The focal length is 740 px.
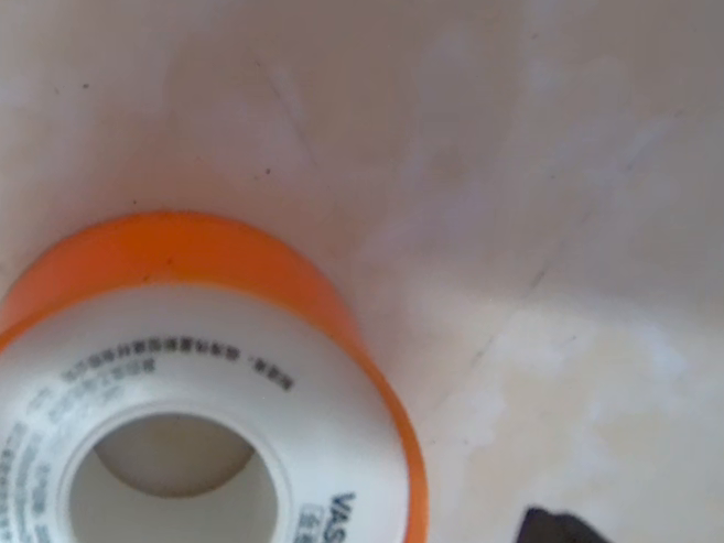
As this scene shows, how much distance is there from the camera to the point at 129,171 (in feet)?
0.378

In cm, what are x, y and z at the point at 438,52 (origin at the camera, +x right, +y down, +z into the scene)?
(1.1, -3.3, 12.0)

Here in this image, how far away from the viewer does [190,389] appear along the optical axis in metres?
0.105

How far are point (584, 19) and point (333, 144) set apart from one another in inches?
1.70

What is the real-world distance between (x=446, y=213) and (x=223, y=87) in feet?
0.139

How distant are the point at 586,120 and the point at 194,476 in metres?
0.088

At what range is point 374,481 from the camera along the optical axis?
11.7 centimetres

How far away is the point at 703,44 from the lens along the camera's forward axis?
0.425 feet

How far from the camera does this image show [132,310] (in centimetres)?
9.9

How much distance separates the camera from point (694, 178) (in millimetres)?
138

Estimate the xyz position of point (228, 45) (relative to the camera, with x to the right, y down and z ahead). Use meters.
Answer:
(-0.021, -0.033, 0.112)

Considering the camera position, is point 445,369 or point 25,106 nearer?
point 25,106

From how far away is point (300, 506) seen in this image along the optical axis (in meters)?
0.116

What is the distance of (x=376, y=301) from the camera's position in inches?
5.26

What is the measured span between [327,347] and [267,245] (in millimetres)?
21

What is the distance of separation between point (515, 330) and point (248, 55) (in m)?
0.065

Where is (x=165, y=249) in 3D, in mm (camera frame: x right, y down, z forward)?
(-29, -3, 106)

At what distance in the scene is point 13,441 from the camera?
0.102 m

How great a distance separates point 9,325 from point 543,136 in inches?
3.47

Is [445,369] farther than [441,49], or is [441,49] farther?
[445,369]
